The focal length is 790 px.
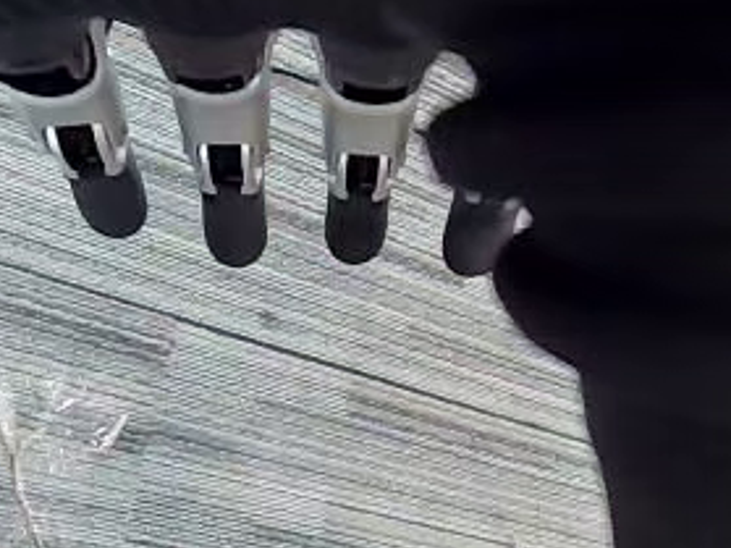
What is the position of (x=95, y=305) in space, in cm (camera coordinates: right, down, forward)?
(-19.7, 2.4, 56.1)

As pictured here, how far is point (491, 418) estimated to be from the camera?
0.694 meters

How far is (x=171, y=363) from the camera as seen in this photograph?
575mm

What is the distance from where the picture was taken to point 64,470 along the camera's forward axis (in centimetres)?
52.8

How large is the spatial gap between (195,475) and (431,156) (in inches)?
21.26

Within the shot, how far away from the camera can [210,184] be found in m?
0.183

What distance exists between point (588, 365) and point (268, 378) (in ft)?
1.838

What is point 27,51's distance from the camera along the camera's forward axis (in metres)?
0.108

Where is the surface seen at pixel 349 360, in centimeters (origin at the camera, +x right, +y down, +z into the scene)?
(-1.4, 7.3, 63.8)

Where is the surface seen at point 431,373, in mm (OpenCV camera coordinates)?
(54, 87, 672)

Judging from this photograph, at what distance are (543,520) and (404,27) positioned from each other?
0.704m

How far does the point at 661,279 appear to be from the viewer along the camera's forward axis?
0.052 m

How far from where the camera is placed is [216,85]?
0.147m

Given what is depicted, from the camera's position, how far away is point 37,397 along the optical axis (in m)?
0.531

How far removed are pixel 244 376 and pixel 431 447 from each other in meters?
0.175

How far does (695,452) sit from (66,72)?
0.106 meters

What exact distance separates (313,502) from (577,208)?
22.80 inches

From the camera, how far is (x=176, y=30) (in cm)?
9.1
